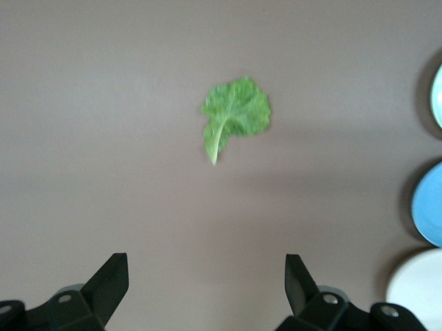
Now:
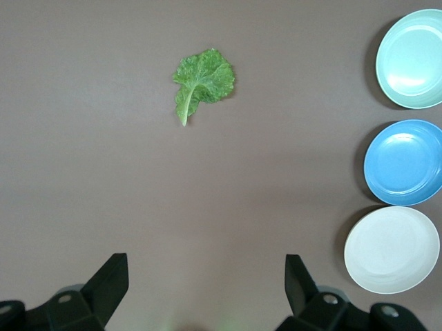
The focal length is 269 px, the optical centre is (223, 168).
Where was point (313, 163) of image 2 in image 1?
[354, 201]
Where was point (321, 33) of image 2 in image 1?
[368, 58]
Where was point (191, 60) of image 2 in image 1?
[221, 90]
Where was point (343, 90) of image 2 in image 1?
[391, 121]
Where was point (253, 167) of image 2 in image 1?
[288, 205]
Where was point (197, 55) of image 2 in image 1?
[229, 84]
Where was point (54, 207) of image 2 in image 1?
[70, 249]
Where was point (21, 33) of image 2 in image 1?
[30, 62]
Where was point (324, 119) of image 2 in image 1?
[368, 153]
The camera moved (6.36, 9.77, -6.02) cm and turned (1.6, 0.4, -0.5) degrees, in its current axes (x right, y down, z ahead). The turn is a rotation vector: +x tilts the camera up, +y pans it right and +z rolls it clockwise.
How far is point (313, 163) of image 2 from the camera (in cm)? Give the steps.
In image 1: (354, 201)
Lens distortion: small
Corrected for the turn = (354, 201) rotated by (-1.6, -0.4, 0.5) degrees = (352, 210)
Disparity in y = 210 - 163 = 47 px
Pixels from centre = 210 - 168 = 42 px
Depth = (focal length * move down - pixels from centre * move ahead) / disparity = (269 * 9.77 - 42 * (-6.02)) / 47 = (2628.13 - (-252.84)) / 47 = 2880.97 / 47 = 61.3 cm
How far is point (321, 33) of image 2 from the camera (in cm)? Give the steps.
In image 1: (368, 58)
Lens distortion: small
Corrected for the turn = (368, 58) rotated by (-1.6, -0.4, 0.5) degrees = (365, 68)
Disparity in x = 365 - 321 = 44 px
Pixels from centre = 365 - 223 = 142 px
Depth = (focal length * move right - pixels from centre * move ahead) / disparity = (269 * 6.36 - 142 * (-6.02)) / 44 = (1710.84 - (-854.84)) / 44 = 2565.68 / 44 = 58.3 cm
